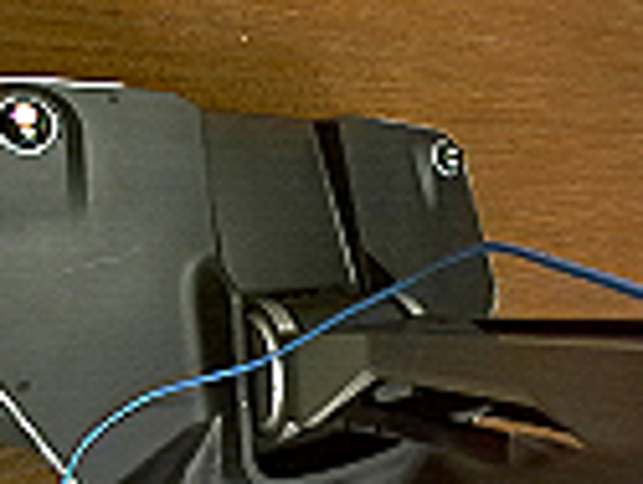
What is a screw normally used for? Fastening parts together
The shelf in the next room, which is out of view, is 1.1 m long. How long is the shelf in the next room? 1.1 m
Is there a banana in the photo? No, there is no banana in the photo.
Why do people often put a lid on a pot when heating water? A lid keeps the heat in, so the water boils sooner.
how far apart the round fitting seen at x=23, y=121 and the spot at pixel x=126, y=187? I'd say 10.5cm.
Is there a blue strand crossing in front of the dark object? Yes, a thin blue strand runs across it.
